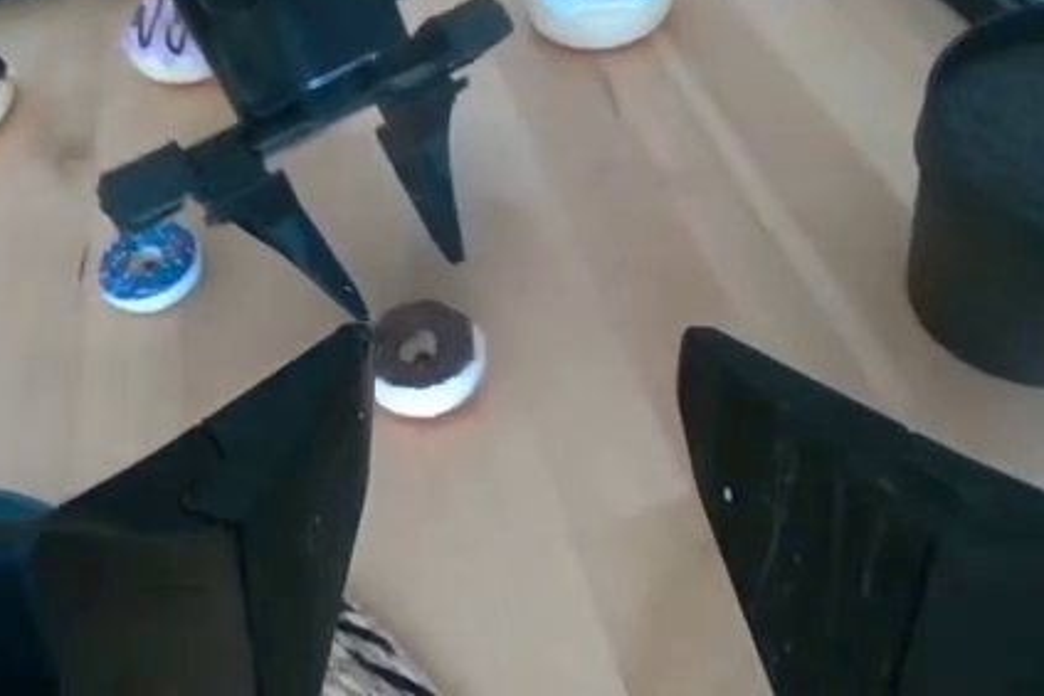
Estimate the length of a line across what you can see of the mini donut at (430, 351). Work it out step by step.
Actual size ≈ 4.8 cm
Edges: (429, 302), (429, 418)
Size in pixels = 418 − 302 = 116 px
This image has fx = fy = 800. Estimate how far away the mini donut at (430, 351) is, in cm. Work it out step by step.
Depth = focal length × actual size / size in pixels = 800 × 4.8 / 116 = 33.1 cm
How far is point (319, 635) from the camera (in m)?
0.08
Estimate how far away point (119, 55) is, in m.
0.52
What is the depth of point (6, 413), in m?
0.36
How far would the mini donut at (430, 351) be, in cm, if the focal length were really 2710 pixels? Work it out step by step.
Depth = focal length × actual size / size in pixels = 2710 × 4.8 / 116 = 112.1 cm
